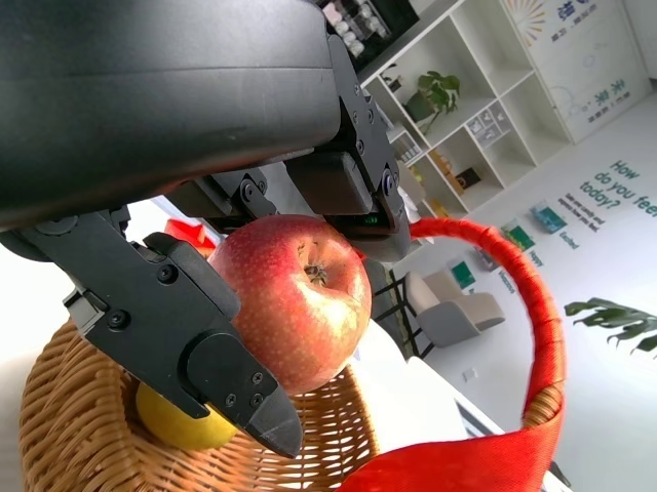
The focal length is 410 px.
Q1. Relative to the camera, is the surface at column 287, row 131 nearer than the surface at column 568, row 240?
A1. Yes.

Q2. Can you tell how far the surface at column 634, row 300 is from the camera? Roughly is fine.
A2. 2.4 m.

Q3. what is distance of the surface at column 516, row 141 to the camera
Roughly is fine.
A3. 3.7 m.

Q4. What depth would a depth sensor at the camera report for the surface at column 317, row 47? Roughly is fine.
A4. 0.1 m.

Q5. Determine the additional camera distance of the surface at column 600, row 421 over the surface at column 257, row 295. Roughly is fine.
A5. 2.1 m.

